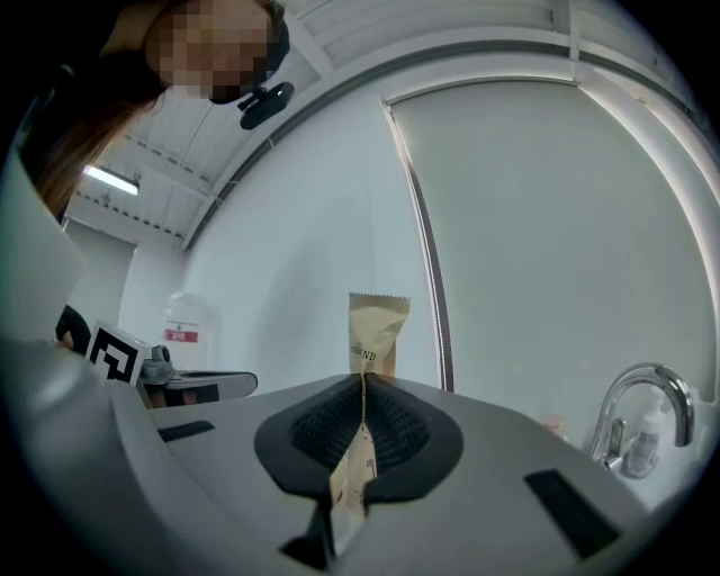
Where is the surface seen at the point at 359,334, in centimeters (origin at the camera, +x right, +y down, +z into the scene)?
(-0.2, 3.1, 11.1)

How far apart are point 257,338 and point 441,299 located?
24.18 inches

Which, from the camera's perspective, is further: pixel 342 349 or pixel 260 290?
pixel 260 290

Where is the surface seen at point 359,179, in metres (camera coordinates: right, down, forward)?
(-0.009, -0.331, 0.467)

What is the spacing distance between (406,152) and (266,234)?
74.8 cm

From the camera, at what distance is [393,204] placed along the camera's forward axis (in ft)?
1.255

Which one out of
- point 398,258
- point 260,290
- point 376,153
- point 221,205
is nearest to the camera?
point 398,258

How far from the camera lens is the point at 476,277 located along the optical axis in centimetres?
40.6

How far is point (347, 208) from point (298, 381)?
487 mm

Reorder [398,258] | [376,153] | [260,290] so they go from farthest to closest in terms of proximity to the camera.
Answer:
[260,290] > [376,153] > [398,258]

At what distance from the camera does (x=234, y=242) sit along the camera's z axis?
0.926 metres

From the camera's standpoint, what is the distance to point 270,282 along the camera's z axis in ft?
1.849

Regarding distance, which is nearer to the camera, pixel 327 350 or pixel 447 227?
pixel 327 350

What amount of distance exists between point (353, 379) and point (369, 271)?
0.283 m

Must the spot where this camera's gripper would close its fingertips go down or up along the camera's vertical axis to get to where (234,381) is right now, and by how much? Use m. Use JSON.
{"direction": "down", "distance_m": 0.054}

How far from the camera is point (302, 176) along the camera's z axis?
2.256 feet

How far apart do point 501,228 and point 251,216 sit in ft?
3.980

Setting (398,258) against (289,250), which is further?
(289,250)

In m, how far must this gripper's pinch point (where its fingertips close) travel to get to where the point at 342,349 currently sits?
0.260

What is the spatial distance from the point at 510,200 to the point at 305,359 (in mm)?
755

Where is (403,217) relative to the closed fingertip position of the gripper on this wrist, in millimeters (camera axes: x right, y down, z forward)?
(99, -211, 253)

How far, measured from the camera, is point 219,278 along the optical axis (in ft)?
3.026

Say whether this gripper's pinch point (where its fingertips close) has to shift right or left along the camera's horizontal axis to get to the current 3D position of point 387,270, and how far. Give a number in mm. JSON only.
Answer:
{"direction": "right", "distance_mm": 59}

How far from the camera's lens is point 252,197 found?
1.007 m

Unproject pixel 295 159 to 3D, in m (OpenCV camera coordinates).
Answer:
(-0.394, -0.758, 0.821)

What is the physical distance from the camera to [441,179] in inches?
20.83

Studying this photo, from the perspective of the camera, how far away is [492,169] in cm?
44.2
